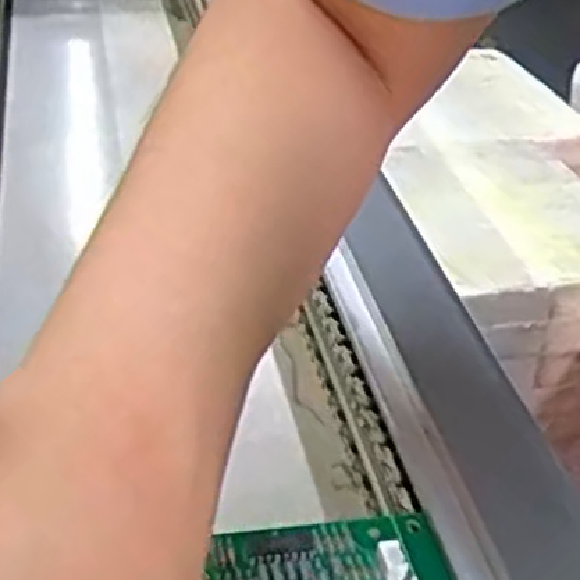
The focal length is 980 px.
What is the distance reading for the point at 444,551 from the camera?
289 mm

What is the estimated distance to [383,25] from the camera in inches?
11.53

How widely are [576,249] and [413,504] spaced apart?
0.633m

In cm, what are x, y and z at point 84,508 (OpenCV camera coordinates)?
(-3.5, 3.7, 16.2)

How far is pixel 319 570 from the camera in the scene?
10.85 inches

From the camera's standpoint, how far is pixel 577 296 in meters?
0.859

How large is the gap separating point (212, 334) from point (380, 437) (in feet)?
0.470

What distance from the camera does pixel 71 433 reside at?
176mm

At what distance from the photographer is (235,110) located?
0.860 feet

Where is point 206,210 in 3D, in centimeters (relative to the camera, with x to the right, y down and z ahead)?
(-2.0, -1.8, 23.1)

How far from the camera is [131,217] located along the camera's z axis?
9.30 inches

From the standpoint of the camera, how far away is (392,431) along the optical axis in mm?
332

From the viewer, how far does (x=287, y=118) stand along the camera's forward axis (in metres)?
0.257

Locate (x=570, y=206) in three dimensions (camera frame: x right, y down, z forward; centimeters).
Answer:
(26.7, -7.8, 95.5)
